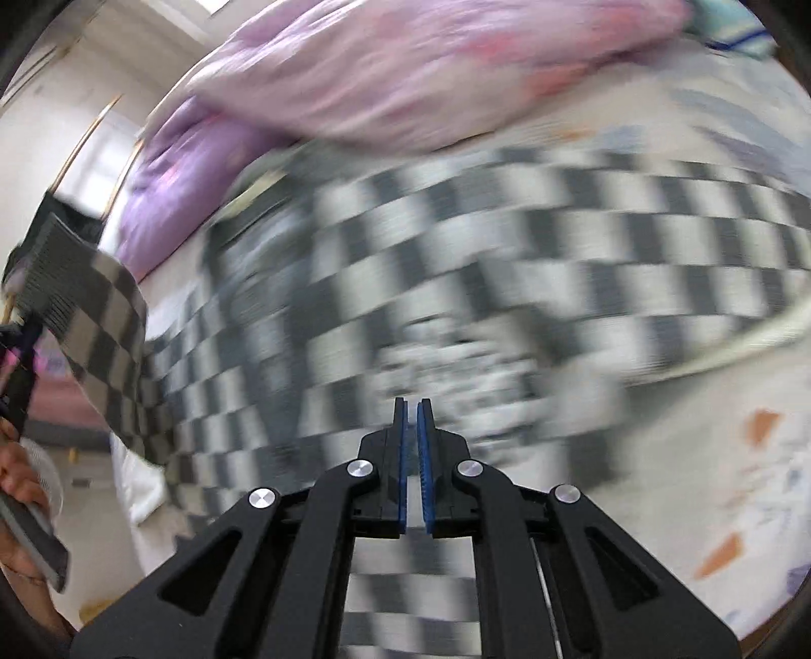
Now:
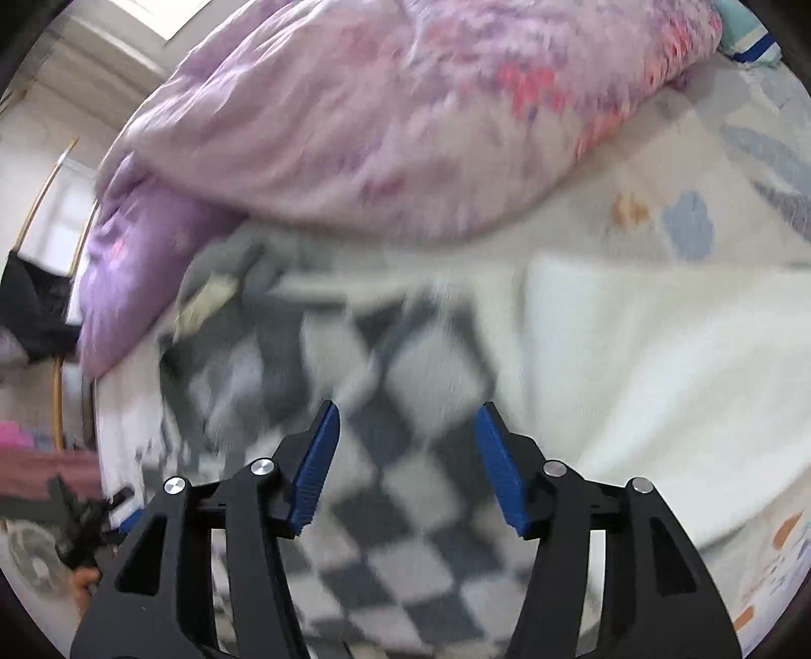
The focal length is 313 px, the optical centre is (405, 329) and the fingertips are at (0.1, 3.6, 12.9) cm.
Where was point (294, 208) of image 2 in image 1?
[334, 128]
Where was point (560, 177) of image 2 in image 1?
[518, 111]
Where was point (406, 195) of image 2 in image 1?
[413, 119]
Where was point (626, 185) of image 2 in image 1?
[573, 119]
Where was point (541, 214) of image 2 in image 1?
[501, 134]
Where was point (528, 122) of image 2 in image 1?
[495, 73]
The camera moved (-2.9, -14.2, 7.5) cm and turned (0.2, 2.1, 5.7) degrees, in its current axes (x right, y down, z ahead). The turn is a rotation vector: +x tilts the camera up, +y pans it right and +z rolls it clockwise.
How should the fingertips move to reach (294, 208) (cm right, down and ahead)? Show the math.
In image 1: (334, 128)
Lens distortion: too large to triangulate
Estimated depth ≈ 27.1 cm
Right of the camera ≈ -10.7 cm
Down from the camera ≈ -11.6 cm
From the fingertips = (right, down, depth) - fingertips = (-10.7, -11.6, 27.1) - (0.1, 3.6, 12.9) = (-10.8, -15.2, 14.2) cm
If I closed now, would that point be between the fingertips? no
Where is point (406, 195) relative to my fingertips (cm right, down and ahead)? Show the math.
In image 1: (413, 119)
Lens distortion: too large to triangulate
Estimated depth ≈ 22.8 cm
Right of the camera ≈ 0.1 cm
Down from the camera ≈ -10.4 cm
From the fingertips = (right, down, depth) - fingertips = (0.1, -10.4, 22.8) - (0.1, 3.6, 12.9) = (0.0, -14.0, 9.9) cm
If I closed now, would that point be between the fingertips? no
